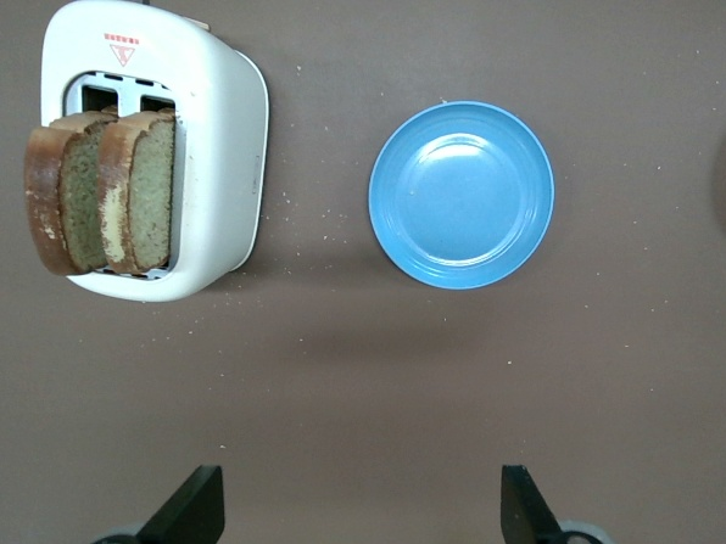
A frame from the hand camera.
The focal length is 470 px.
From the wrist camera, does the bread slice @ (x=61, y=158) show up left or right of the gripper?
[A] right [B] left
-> [B]
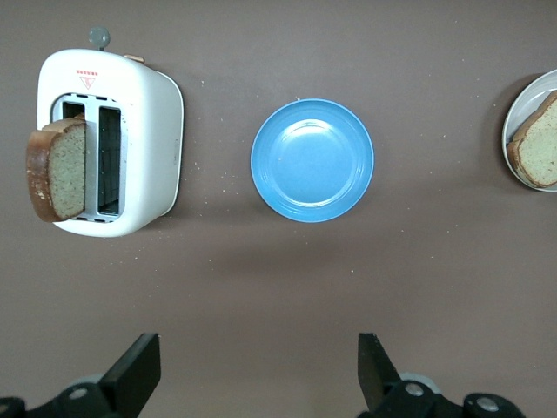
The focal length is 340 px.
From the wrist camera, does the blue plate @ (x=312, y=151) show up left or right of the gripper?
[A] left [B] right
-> [B]
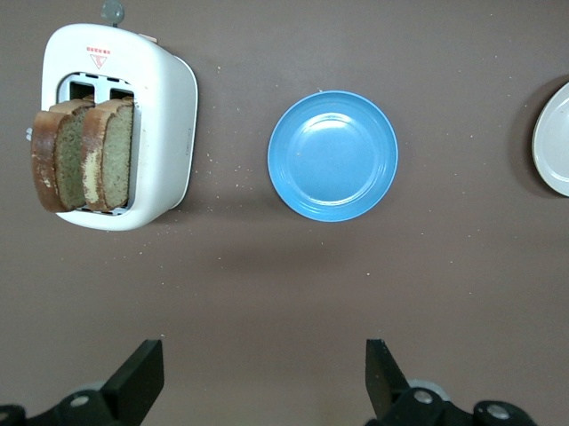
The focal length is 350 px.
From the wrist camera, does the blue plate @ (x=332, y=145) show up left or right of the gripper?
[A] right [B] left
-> [A]
